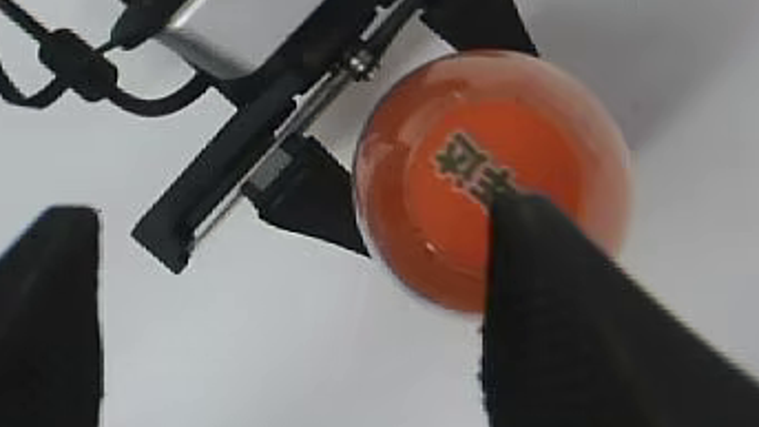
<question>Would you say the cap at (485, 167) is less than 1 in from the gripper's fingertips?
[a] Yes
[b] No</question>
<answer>b</answer>
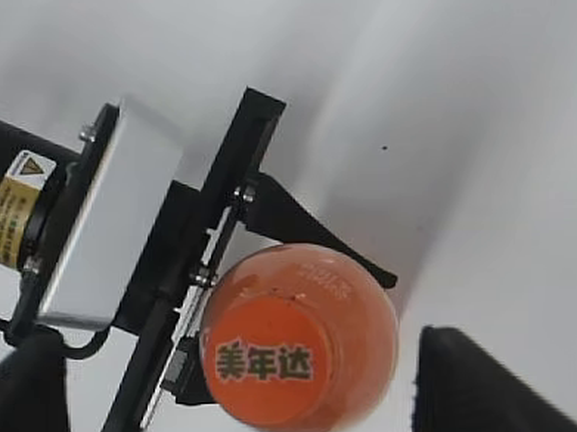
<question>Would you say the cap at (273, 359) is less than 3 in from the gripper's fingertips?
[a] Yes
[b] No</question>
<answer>a</answer>
